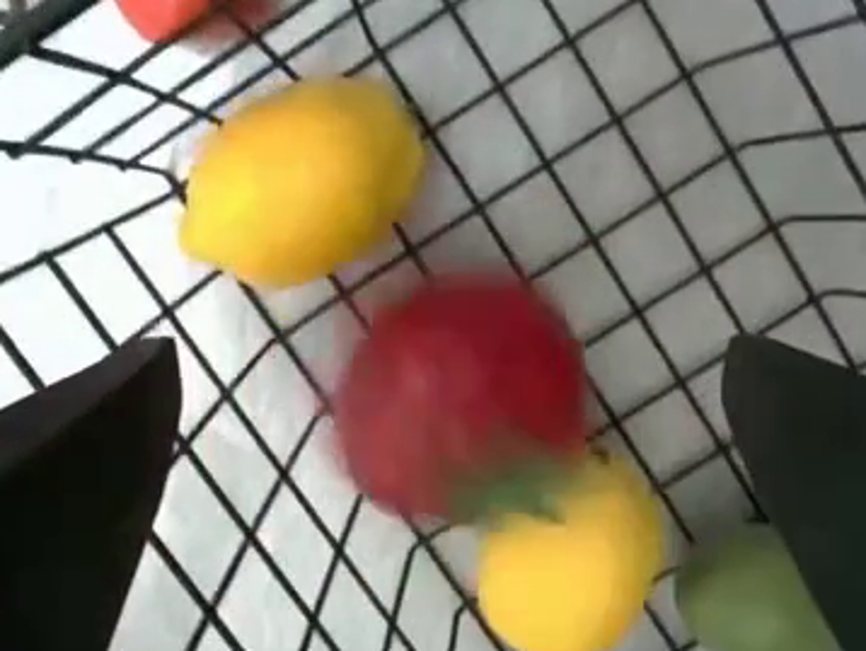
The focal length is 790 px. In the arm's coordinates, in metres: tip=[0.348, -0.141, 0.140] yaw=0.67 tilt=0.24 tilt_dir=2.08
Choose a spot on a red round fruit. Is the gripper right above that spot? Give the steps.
Red round fruit: pixel (458, 390)
Where the gripper would land: (397, 251)
Offset right in the picture ≈ 0.009 m
Offset up in the picture ≈ -0.021 m
Picture right, in the arm's axes = (cos(yaw), sin(yaw)) = (cos(0.67), sin(0.67)) = (0.784, 0.621)
Picture up, in the arm's axes = (-sin(yaw), cos(yaw)) = (-0.621, 0.784)
Move = offset right × picture right + offset up × picture up = 0.009 × (0.784, 0.621) + (-0.021) × (-0.621, 0.784) = (0.020, -0.011) m
Goal = tip + move = (0.348, -0.141) + (0.020, -0.011) = (0.368, -0.152) m
Length of the move = √(0.020² + (-0.011)²) = 0.023 m
Lined up (within 0.02 m)? 0.023 ≥ 0.02, so no
